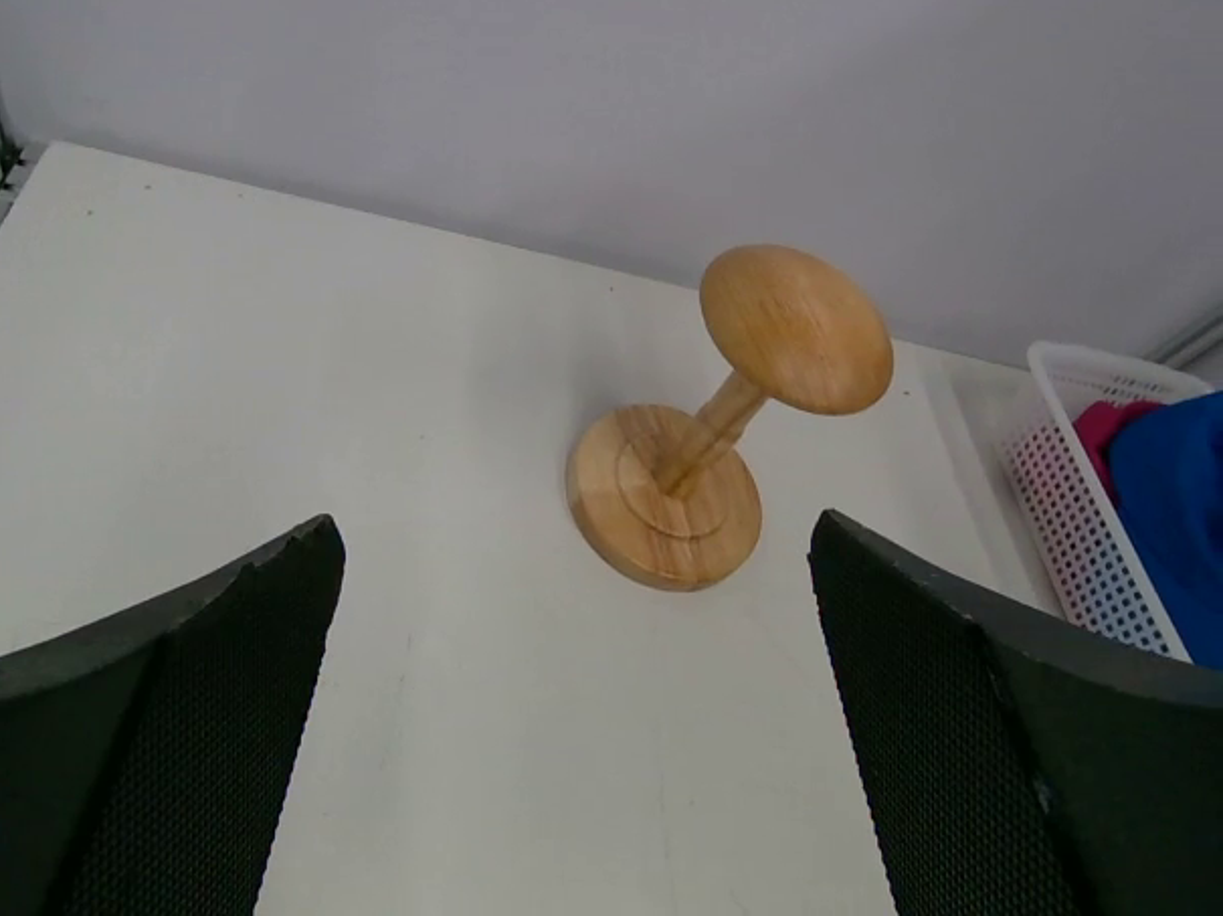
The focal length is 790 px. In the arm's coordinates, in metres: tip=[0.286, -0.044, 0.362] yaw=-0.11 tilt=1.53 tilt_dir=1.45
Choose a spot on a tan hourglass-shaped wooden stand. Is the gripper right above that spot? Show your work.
Tan hourglass-shaped wooden stand: at (718, 431)
Going straight down, the gripper lands at: (371, 850)
Error right in the image ≈ 0.176 m
Error up in the image ≈ 0.242 m
Image right, in the arm's axes = (cos(yaw), sin(yaw)) = (cos(-0.11), sin(-0.11)) = (0.994, -0.110)
Image up, in the arm's axes = (-sin(yaw), cos(yaw)) = (0.110, 0.994)
Move = error right × image right + error up × image up = 0.176 × (0.994, -0.110) + 0.242 × (0.110, 0.994) = (0.202, 0.221) m
Target = tip + move = (0.286, -0.044) + (0.202, 0.221) = (0.488, 0.177) m
Length of the move = √(0.202² + 0.221²) = 0.299 m
Lined up (within 0.02 m)? 0.299 ≥ 0.02, so no
